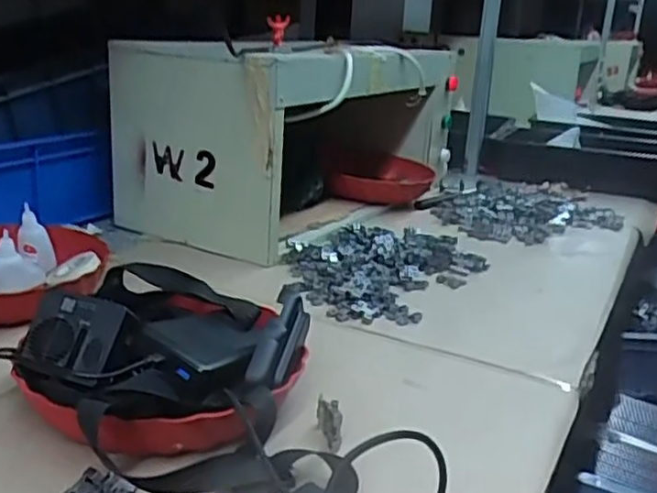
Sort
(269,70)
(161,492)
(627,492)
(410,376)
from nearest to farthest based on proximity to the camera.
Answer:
1. (161,492)
2. (410,376)
3. (627,492)
4. (269,70)

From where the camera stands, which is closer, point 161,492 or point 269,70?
point 161,492

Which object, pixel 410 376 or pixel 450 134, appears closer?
pixel 410 376

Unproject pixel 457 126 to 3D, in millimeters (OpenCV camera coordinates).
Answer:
(322, -298, 1752)

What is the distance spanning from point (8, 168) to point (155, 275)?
407 mm

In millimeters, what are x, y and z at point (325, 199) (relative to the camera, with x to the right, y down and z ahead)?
(-5, -86, 1278)

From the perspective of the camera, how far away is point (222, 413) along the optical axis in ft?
1.691

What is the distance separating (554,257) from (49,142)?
0.792 metres

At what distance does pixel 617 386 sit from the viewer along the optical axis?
1191 mm

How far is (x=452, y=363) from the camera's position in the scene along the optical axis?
0.720 metres

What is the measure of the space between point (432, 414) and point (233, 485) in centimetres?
22.0

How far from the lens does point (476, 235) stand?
46.62 inches

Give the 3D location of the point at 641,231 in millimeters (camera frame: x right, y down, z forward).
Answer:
(581, -28, 1315)

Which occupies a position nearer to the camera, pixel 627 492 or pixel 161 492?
pixel 161 492

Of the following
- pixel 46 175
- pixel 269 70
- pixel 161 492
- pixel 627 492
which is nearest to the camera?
pixel 161 492

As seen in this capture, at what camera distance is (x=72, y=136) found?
1.063 meters

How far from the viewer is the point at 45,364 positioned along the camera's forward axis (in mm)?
561

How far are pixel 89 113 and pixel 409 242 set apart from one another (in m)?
0.541

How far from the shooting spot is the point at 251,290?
38.83 inches

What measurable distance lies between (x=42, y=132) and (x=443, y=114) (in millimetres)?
867

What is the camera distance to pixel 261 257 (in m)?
1.033

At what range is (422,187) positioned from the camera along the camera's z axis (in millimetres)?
1396

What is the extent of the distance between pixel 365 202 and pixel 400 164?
20.1cm
